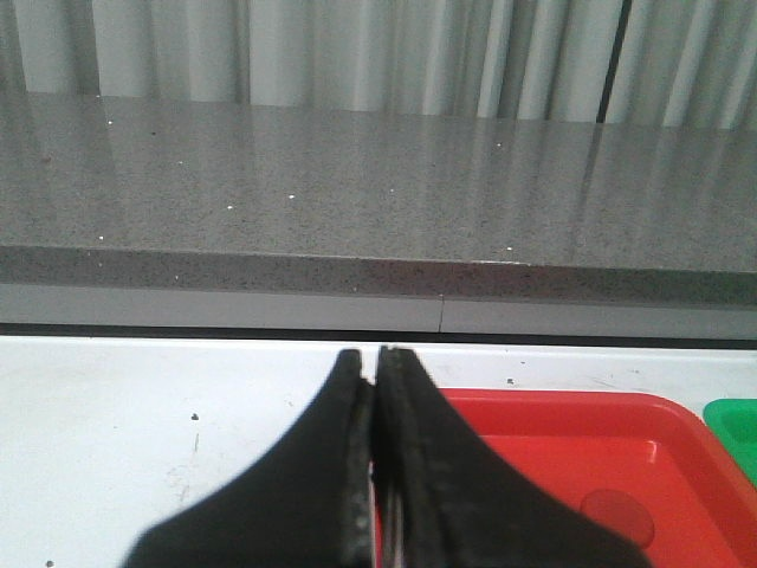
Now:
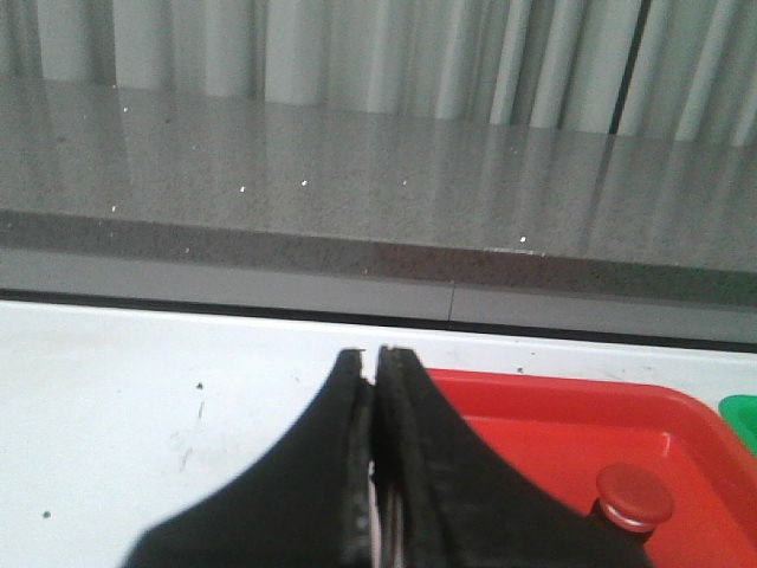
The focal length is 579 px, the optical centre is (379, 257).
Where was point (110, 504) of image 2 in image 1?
[112, 545]
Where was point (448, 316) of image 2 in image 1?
[439, 328]
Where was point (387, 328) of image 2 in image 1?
[379, 342]
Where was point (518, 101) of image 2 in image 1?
[505, 92]
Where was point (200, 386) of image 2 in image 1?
[195, 417]
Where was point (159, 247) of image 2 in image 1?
[148, 275]
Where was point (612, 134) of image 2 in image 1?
[599, 123]
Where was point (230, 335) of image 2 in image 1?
[223, 358]
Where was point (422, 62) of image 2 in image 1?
[407, 57]
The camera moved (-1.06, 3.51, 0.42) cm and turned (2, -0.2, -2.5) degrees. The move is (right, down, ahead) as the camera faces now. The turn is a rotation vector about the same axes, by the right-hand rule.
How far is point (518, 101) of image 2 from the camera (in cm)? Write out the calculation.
Same point in image 1: (505, 92)
Lens distortion: small
Corrected for the turn = (505, 92) rotated by (-2, 0.2, 2.5) degrees = (513, 119)
Shift in y = 119 − 101 = 18 px
Pixels from centre = 119 − 257 = -138 px
Depth = (focal length × move down − pixels from centre × move ahead) ÷ shift = (579 × 3.51 − (-138) × 0.42) ÷ 18 = (2032.29 − (-57.96)) ÷ 18 = 2090.25 ÷ 18 = 116.1 cm
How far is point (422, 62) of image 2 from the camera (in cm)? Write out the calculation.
Same point in image 1: (407, 57)
Lens distortion: small
Corrected for the turn = (407, 57) rotated by (-2, 0.2, 2.5) degrees = (417, 81)
Shift in y = 81 − 62 = 19 px
Pixels from centre = 81 − 257 = -176 px
Depth = (focal length × move down − pixels from centre × move ahead) ÷ shift = (579 × 3.51 − (-176) × 0.42) ÷ 19 = (2032.29 − (-73.92)) ÷ 19 = 2106.21 ÷ 19 = 110.9 cm
